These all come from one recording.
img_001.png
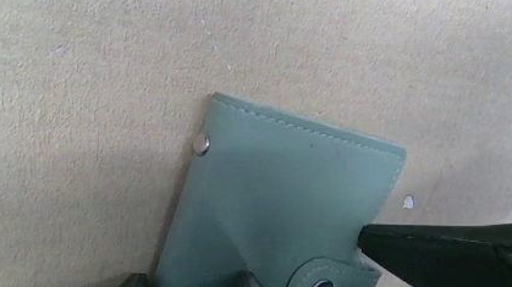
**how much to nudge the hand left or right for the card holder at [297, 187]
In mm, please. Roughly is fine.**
right: 33 millimetres

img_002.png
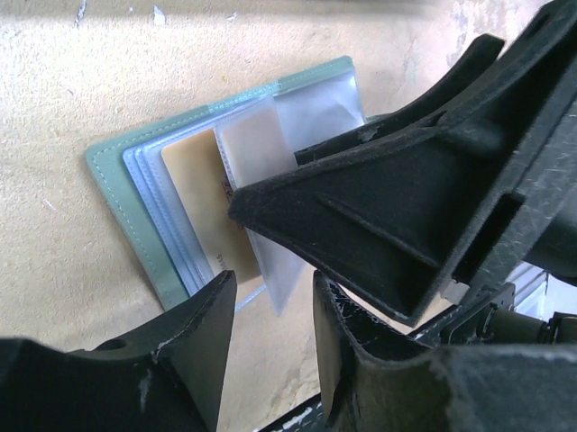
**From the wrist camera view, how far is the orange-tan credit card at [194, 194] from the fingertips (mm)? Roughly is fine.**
57 millimetres

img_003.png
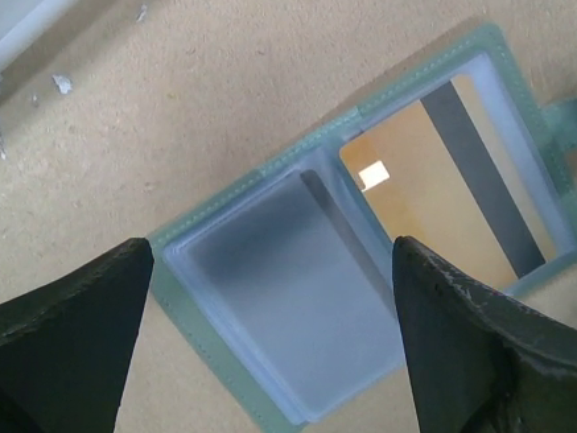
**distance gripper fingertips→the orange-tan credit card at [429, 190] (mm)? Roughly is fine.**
76 millimetres

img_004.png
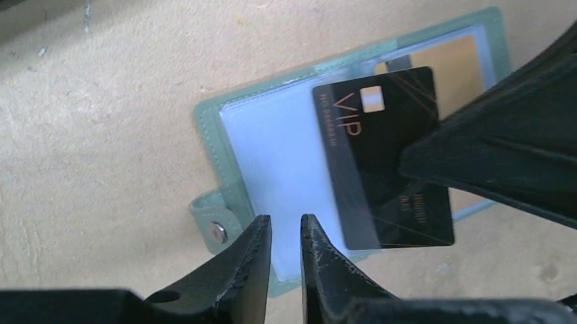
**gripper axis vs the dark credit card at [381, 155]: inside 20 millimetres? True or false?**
false

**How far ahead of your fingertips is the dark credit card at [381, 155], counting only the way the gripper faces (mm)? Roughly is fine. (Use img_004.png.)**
41 millimetres

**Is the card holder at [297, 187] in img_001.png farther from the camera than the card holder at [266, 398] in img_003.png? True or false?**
false

